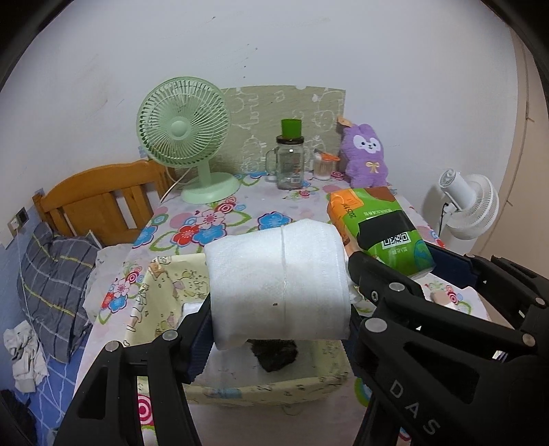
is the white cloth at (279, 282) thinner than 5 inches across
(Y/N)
Y
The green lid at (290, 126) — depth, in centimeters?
46.5 centimeters from the camera.
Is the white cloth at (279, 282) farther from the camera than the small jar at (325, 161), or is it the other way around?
Farther: the small jar
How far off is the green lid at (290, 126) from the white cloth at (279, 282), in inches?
18.8 inches or so.
